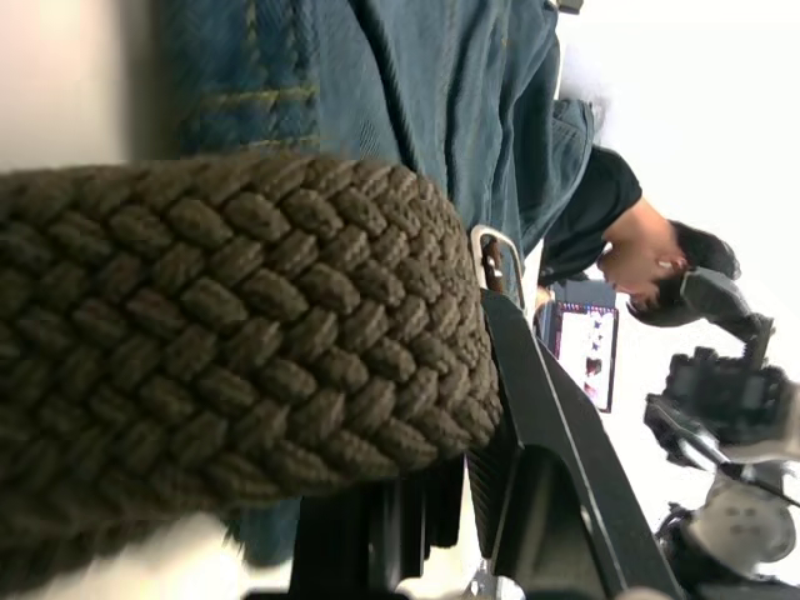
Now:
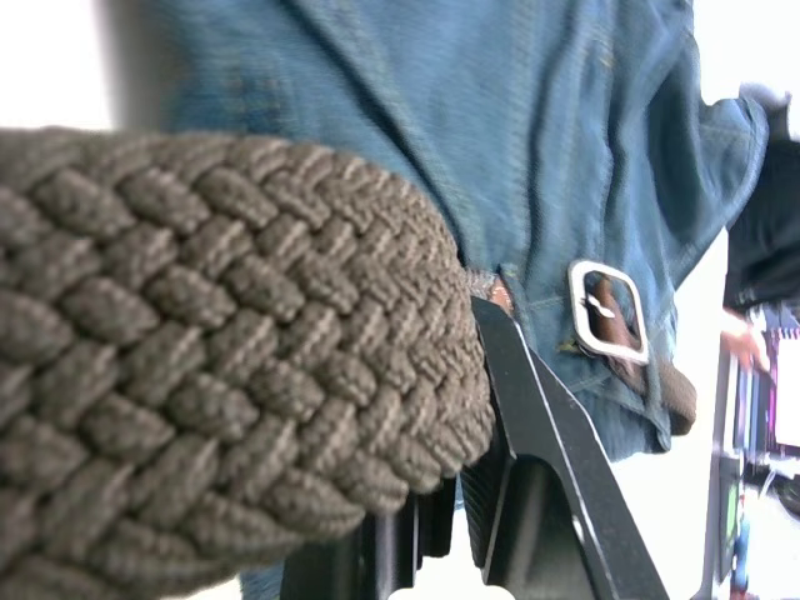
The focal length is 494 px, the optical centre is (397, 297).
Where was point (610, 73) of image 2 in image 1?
[505, 53]
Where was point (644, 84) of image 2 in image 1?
[526, 70]
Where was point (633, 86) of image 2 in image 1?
[518, 70]
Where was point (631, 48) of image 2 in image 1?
[521, 33]
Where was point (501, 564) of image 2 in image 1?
on the gripper
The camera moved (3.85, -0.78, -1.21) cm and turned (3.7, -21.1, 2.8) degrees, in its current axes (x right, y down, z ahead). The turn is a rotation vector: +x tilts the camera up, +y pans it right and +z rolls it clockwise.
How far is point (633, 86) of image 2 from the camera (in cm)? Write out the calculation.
In image 1: (518, 70)
Lens distortion: small
Without the rotation = (518, 70) rotated by (-3.7, 21.1, -2.8) degrees = (720, 61)
Parallax in x = 720 - 633 = 87 px
Pixels from centre = 720 - 397 = 323 px
Depth = (focal length × move right - pixels from centre × move ahead) / parallax = (494 × 3.85 - 323 × (-1.21)) / 87 = (1901.9 - (-390.83)) / 87 = 2292.73 / 87 = 26.4 cm
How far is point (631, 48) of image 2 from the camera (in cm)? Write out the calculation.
In image 1: (521, 33)
Lens distortion: small
Without the rotation = (521, 33) rotated by (-3.7, 21.1, -2.8) degrees = (720, 20)
Parallax in x = 720 - 631 = 89 px
Pixels from centre = 720 - 397 = 323 px
Depth = (focal length × move right - pixels from centre × move ahead) / parallax = (494 × 3.85 - 323 × (-1.21)) / 89 = (1901.9 - (-390.83)) / 89 = 2292.73 / 89 = 25.8 cm
